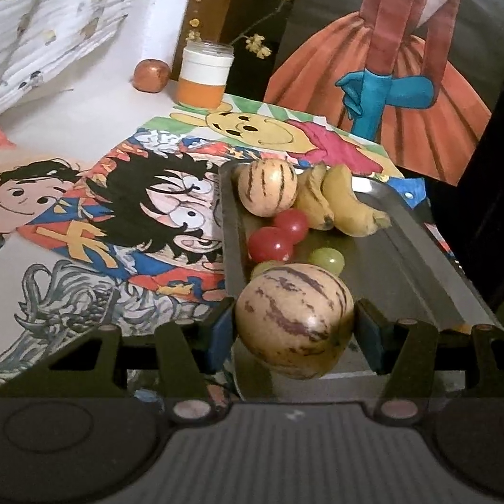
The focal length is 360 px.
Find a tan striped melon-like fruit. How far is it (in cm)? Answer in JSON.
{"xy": [293, 315], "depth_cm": 13.0}
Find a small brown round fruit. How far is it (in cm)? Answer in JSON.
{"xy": [150, 74], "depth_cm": 52.0}
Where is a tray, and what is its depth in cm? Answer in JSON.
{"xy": [396, 268], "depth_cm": 29.2}
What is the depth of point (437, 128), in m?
0.863
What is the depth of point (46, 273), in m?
0.166
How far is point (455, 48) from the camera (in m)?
0.753
